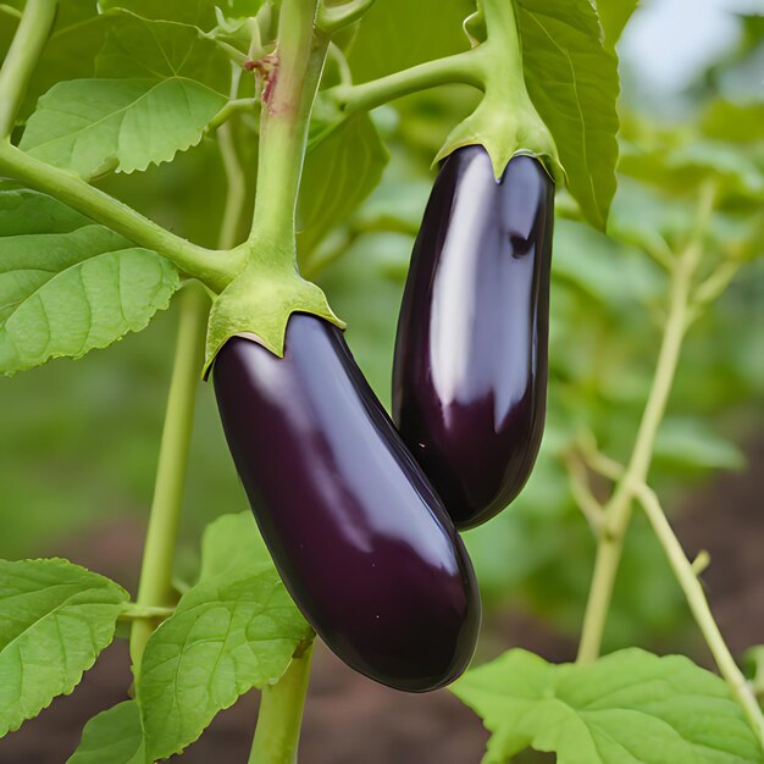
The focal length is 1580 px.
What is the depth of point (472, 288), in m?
0.636
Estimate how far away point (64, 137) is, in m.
0.670
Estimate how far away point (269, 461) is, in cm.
60.4
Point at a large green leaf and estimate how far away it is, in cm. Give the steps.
Pixel: (133, 100)
Edges: (33, 154), (219, 51)
Apparent size = sqrt((219 - 33)^2 + (154 - 51)^2) = 213 px
Actual size ≈ 9.3 cm
Distance from the camera = focal length * actual size / apparent size = 1580 * 9.3 / 213 = 69.0 cm
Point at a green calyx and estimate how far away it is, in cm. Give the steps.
Pixel: (264, 306)
Edges: (208, 332), (315, 284)
Apparent size = sqrt((315 - 208)^2 + (332 - 284)^2) = 117 px
Actual size ≈ 4.6 cm
Distance from the camera = focal length * actual size / apparent size = 1580 * 4.6 / 117 = 62.1 cm
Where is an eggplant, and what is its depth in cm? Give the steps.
Pixel: (477, 332)
Edges: (463, 526), (485, 153)
Apparent size = sqrt((485 - 463)^2 + (526 - 153)^2) = 374 px
Actual size ≈ 15.2 cm
Distance from the camera = focal length * actual size / apparent size = 1580 * 15.2 / 374 = 64.2 cm
